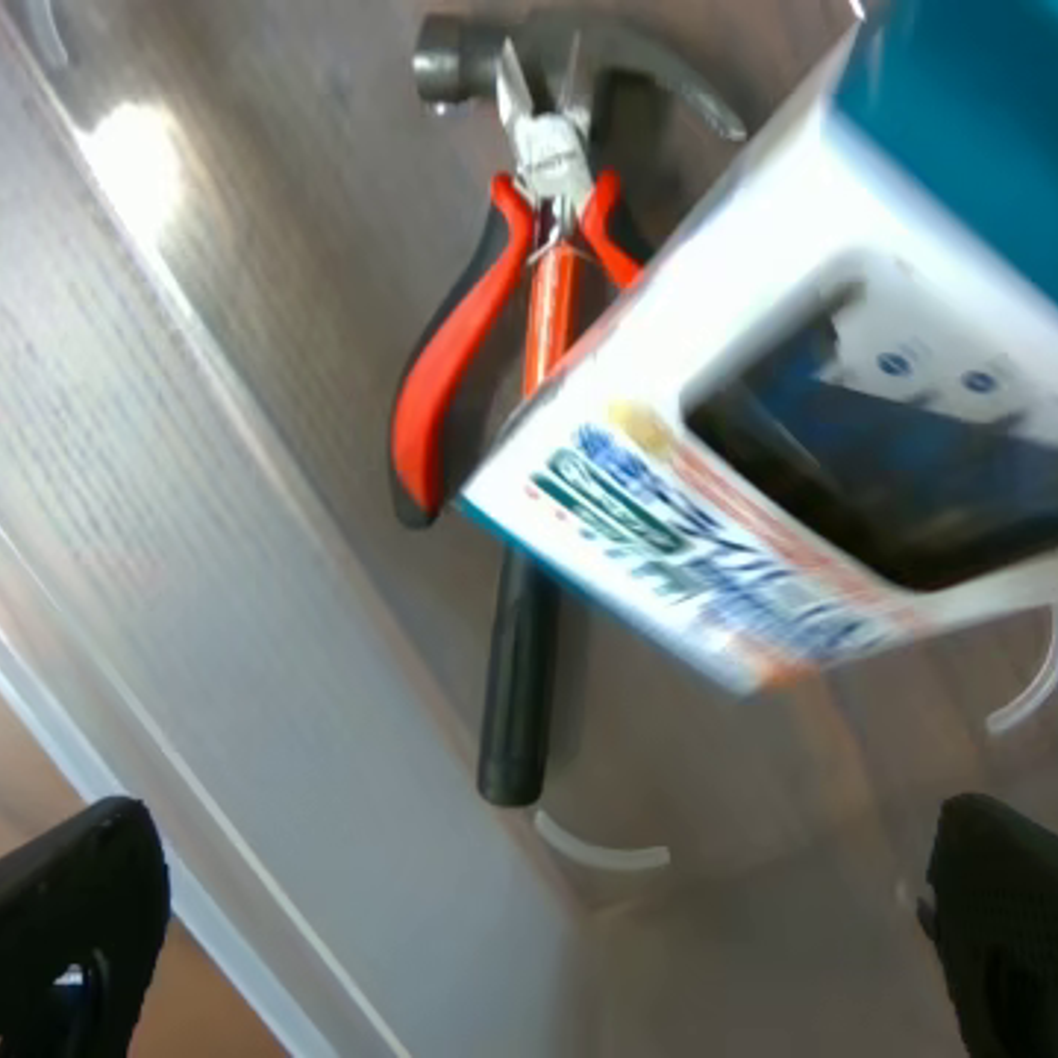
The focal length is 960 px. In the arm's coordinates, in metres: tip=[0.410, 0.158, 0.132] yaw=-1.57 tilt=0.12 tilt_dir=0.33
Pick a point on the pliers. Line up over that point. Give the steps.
Pliers: pixel (553, 207)
Spot straight below the gripper: (555, 484)
Error right in the image ~ -0.001 m
Error up in the image ~ 0.064 m
Image right, in the arm's axes = (cos(yaw), sin(yaw)) = (cos(-1.57), sin(-1.57)) = (0.001, -1.000)
Image up, in the arm's axes = (-sin(yaw), cos(yaw)) = (1.000, 0.001)
Move = error right * image right + error up * image up = -0.001 * (0.001, -1.000) + 0.064 * (1.000, 0.001) = (0.064, 0.001) m
Target = tip + move = (0.410, 0.158) + (0.064, 0.001) = (0.474, 0.159) m
Distance to move = sqrt(0.064**2 + 0.001**2) = 0.064 m
Already lined up (within 0.02 m)? 0.064 >= 0.02, so no
